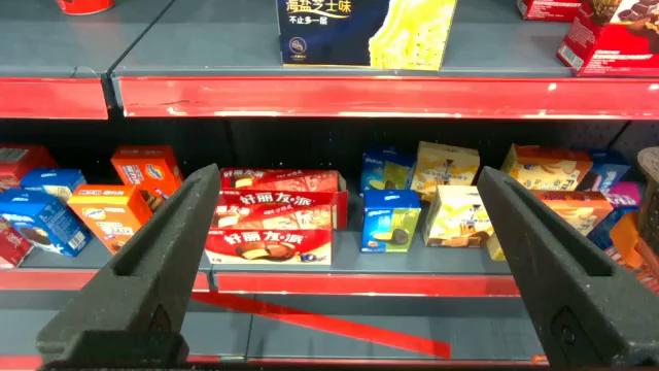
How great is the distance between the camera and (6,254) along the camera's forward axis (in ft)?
2.042

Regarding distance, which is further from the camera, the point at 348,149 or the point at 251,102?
the point at 348,149

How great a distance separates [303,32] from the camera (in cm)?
30.0

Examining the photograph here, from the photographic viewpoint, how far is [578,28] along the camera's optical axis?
11.53 inches

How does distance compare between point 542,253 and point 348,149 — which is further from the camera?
point 348,149

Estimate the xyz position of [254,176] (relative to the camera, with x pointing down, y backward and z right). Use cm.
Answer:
(-1.8, -63.0, -14.0)

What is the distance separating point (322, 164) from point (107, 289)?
68.8cm

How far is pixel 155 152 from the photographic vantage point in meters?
0.617

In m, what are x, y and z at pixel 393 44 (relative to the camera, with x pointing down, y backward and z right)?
(-0.128, -0.301, 0.058)

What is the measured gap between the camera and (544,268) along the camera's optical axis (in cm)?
8.8

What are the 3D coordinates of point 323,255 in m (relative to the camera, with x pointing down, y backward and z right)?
(0.128, -0.626, -0.010)

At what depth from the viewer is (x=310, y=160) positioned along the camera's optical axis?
0.747 metres

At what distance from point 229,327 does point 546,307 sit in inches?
39.46

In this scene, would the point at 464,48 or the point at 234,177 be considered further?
the point at 234,177

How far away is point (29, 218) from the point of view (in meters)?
0.568

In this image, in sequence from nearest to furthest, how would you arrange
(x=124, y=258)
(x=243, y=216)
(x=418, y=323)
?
(x=124, y=258) < (x=243, y=216) < (x=418, y=323)

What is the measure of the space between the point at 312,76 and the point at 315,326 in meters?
0.805

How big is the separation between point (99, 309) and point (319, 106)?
29.0 cm

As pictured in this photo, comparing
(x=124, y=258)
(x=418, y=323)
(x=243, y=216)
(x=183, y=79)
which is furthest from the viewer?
(x=418, y=323)

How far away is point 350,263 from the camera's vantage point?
0.655 metres

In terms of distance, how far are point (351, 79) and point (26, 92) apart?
1.093 feet

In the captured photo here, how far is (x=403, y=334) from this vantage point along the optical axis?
93.1 centimetres

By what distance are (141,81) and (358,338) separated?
84.1 centimetres
